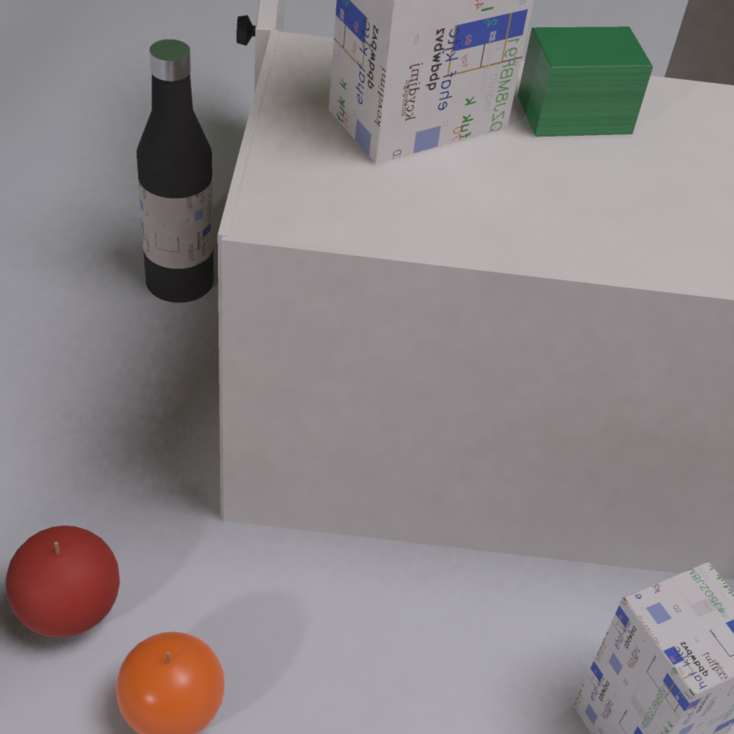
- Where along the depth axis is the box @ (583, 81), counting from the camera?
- 0.724m
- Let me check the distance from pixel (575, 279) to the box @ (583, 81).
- 0.146m
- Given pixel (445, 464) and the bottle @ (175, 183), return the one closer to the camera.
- Pixel (445, 464)
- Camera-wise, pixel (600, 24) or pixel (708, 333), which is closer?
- Pixel (708, 333)
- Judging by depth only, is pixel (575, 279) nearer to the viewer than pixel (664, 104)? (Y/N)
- Y
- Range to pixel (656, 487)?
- 0.785m
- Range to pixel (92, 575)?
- 0.743m
